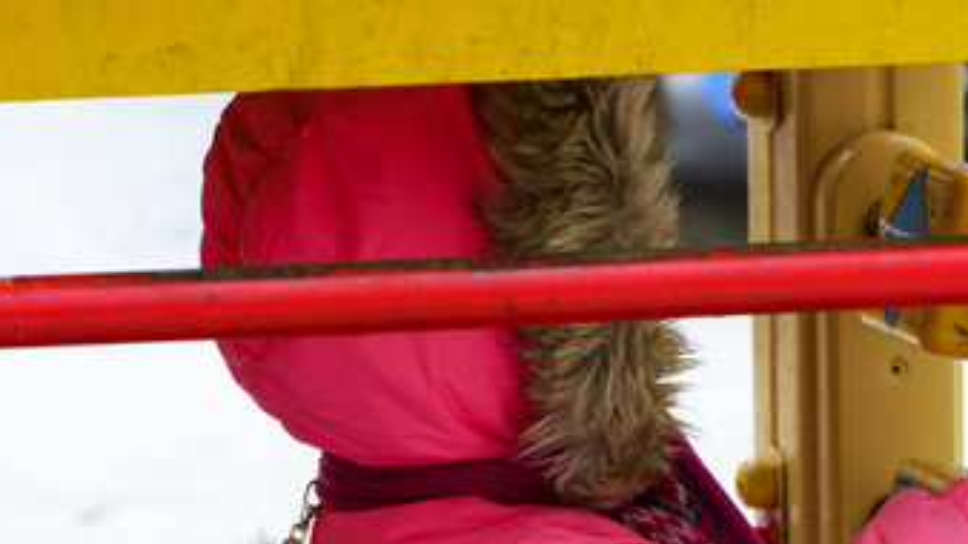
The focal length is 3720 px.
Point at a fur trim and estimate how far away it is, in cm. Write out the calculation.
Pixel: (588, 210)
Endpoints: (565, 84), (611, 502)
Apparent span = sqrt((611 - 565)**2 + (502 - 84)**2) = 421 px
Physical span ~ 25.1 cm
Depth = focal length * physical span / apparent span = 3720 * 25.1 / 421 = 221.8 cm
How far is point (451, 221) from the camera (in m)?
2.226
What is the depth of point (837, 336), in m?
2.853
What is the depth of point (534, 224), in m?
2.201
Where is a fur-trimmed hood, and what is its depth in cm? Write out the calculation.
Pixel: (453, 216)
Endpoints: (224, 118), (677, 428)
Apparent span = sqrt((677 - 224)**2 + (428 - 118)**2) = 549 px
Physical span ~ 33.0 cm
Depth = focal length * physical span / apparent span = 3720 * 33.0 / 549 = 223.6 cm
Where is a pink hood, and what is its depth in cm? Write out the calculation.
Pixel: (365, 219)
Endpoints: (307, 93), (428, 462)
Apparent span = sqrt((428 - 307)**2 + (462 - 93)**2) = 388 px
Physical span ~ 23.4 cm
Depth = focal length * physical span / apparent span = 3720 * 23.4 / 388 = 224.4 cm
